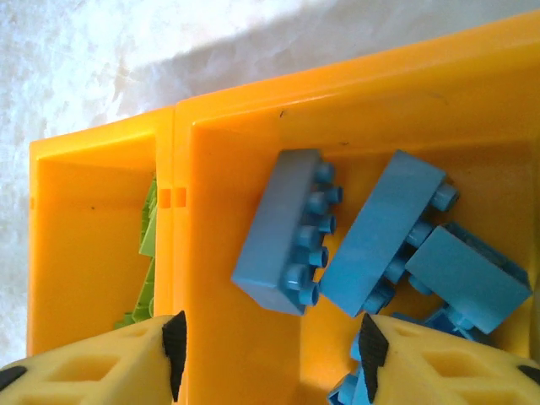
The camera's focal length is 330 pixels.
> Pulling a string tight with the blue lego located at (283, 251) as the anchor and the light-blue lego located at (483, 286) as the far end, which way does it stretch in the image, left or right?
right
> If a tracker's offset is estimated x minus true x (rightward positive), and it put the estimate on the blue lego located at (283, 251) when the truth was the light-blue lego located at (483, 286), is the offset negative or positive?
negative
> If the orange container located at (452, 100) were knocked straight sideways toward the closer of the photo's left and right edges, which edge would it head for, left or right?
right
> Rotate the picture 90 degrees clockwise: which edge, top or bottom, is the orange container located at (452, 100) now closer to?
bottom
